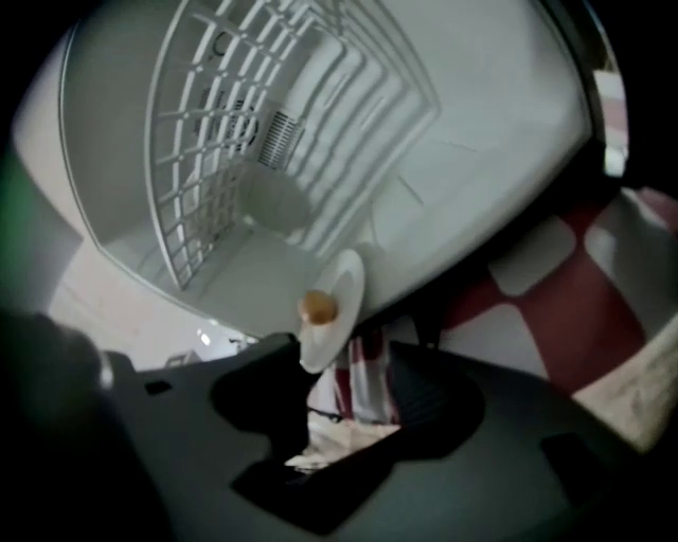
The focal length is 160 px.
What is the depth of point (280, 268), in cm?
27.9
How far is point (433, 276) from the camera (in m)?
0.099
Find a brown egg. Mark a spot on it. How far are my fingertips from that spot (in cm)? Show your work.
Where the fingertips would meet: pixel (332, 343), depth ~ 10.7 cm
Brown egg: pixel (316, 307), depth ~ 15.9 cm
Ahead = object depth - fingertip depth = 15.9 - 10.7 = 5.2 cm
Right of the fingertips ~ -2.0 cm
Down from the fingertips ~ -1.3 cm
Distance = sqrt(ahead**2 + right**2 + down**2) = sqrt(5.2**2 + (-2.0)**2 + (-1.3)**2) = 5.7 cm
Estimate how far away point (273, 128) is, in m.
0.183
